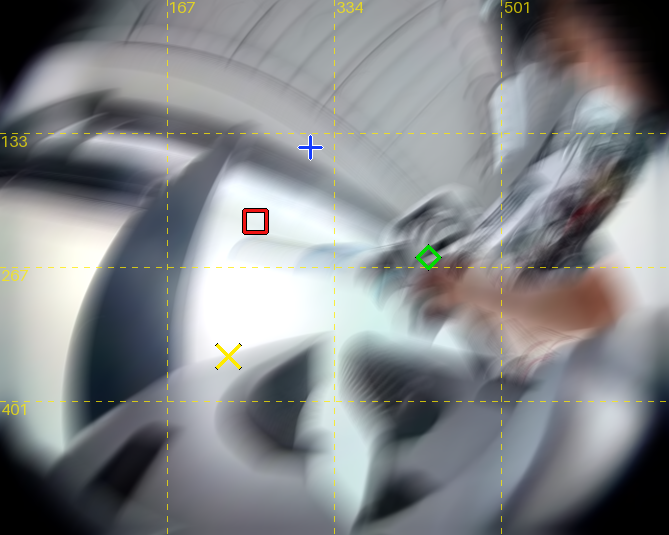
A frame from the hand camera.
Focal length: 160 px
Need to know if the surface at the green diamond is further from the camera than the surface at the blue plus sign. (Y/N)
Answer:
N
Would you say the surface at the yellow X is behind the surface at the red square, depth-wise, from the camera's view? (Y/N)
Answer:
N
